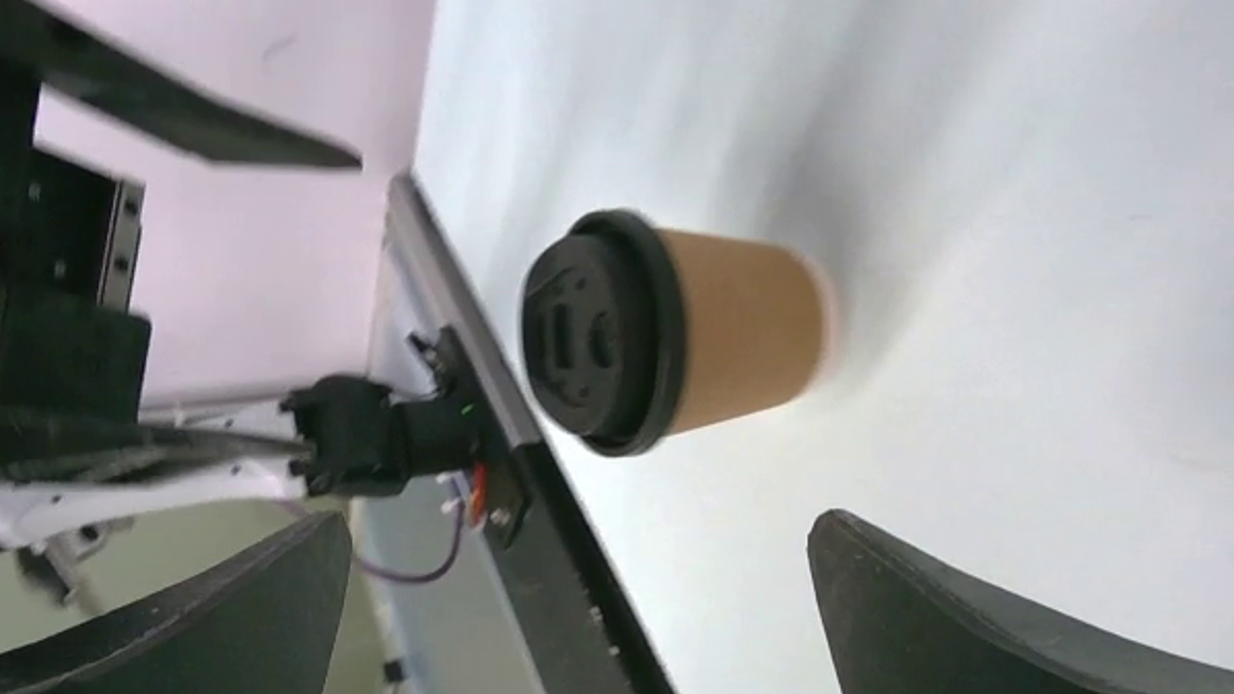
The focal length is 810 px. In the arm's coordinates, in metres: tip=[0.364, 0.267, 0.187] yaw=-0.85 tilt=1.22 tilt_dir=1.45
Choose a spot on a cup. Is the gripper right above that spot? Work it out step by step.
Cup: pixel (682, 328)
Where the gripper would land: (1099, 455)
Offset right in the image ≈ -0.085 m
Offset up in the image ≈ 0.037 m
Image right, in the arm's axes = (cos(yaw), sin(yaw)) = (cos(-0.85), sin(-0.85)) = (0.660, -0.751)
Image up, in the arm's axes = (-sin(yaw), cos(yaw)) = (0.751, 0.660)
Move = offset right * image right + offset up * image up = -0.085 * (0.660, -0.751) + 0.037 * (0.751, 0.660) = (-0.028, 0.088) m
New position = tip + move = (0.364, 0.267) + (-0.028, 0.088) = (0.336, 0.355) m
Distance to move = sqrt((-0.028)^2 + 0.088^2) = 0.092 m
Lined up (within 0.02 m)? 0.092 >= 0.02, so no
